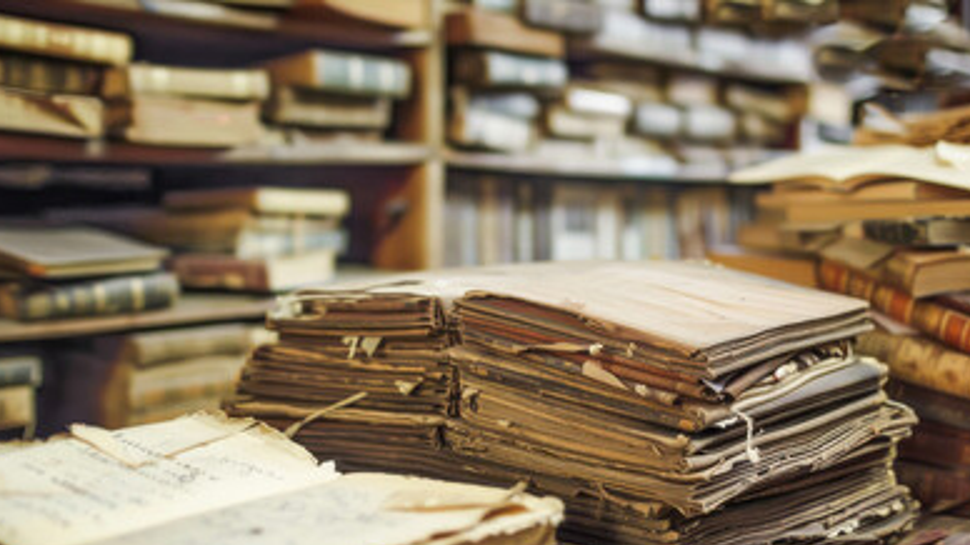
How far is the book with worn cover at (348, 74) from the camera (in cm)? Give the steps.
Endpoints: (267, 64), (412, 81)
Physical size ≈ 33.4 cm
Size in the image = √((412 - 267)² + (81 - 64)²) = 146 px
Focal length ≈ 1070 px
Depth = focal length · physical size / size in the image = 1070 · 33.4 / 146 = 244.8 cm
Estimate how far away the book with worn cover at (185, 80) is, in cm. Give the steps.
Endpoints: (103, 79), (270, 84)
Physical size ≈ 33.9 cm
Size in the image = √((270 - 103)² + (84 - 79)²) = 167 px
Depth = focal length · physical size / size in the image = 1070 · 33.9 / 167 = 217.2 cm
